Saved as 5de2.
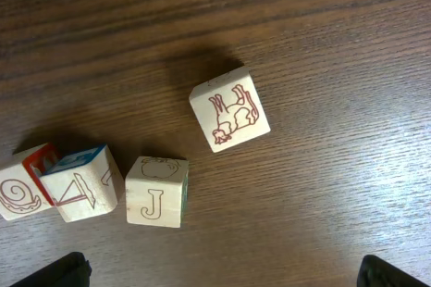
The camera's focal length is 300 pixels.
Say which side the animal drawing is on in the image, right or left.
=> left
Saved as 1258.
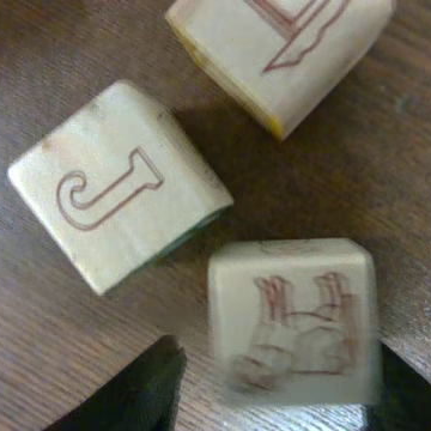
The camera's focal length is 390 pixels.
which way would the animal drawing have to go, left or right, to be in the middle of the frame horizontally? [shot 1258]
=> left
